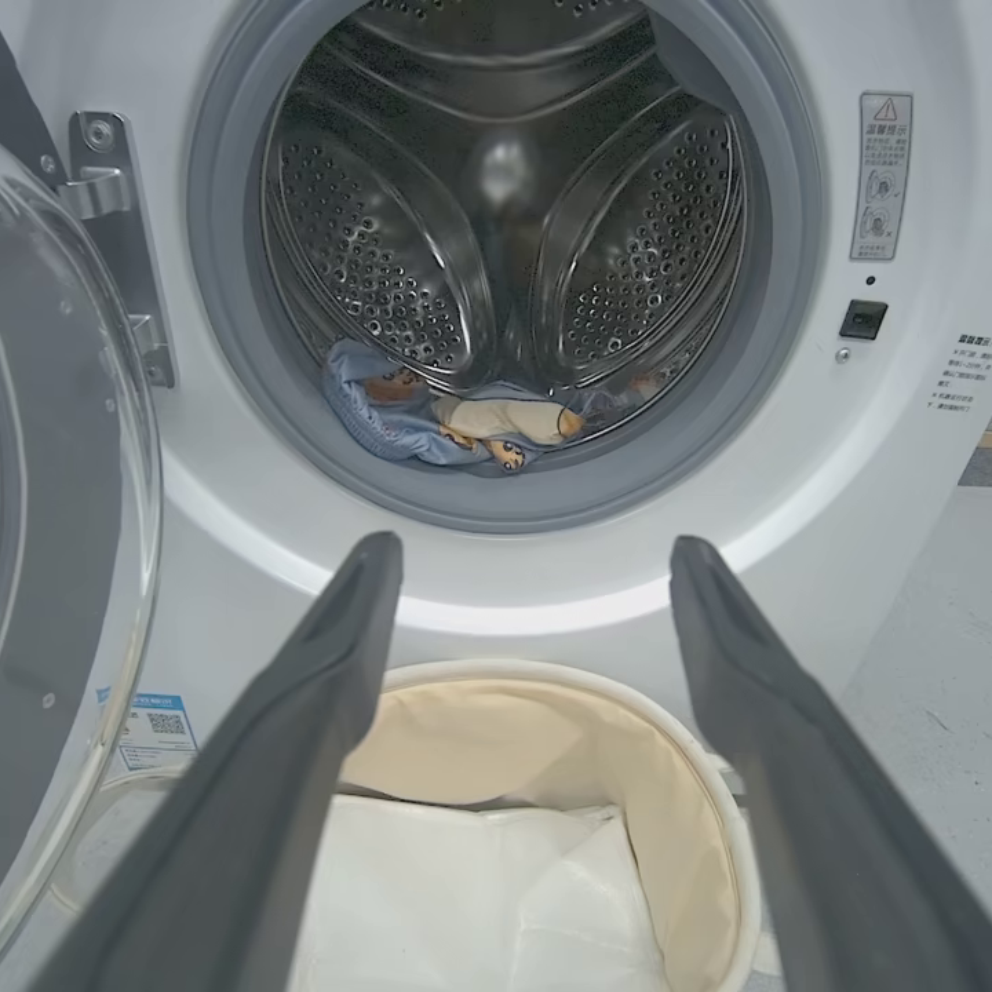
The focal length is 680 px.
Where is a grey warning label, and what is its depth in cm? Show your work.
Pixel: (887, 121)
Edge pixels: (877, 259), (887, 94)
Span in pixels = sqrt((887 - 877)**2 + (259 - 94)**2) = 165 px
Physical span ~ 8.0 cm
Depth = focal length * physical span / span in pixels = 680 * 8.0 / 165 = 33.0 cm
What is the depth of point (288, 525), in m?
0.440
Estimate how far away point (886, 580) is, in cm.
47.3
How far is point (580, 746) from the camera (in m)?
0.512
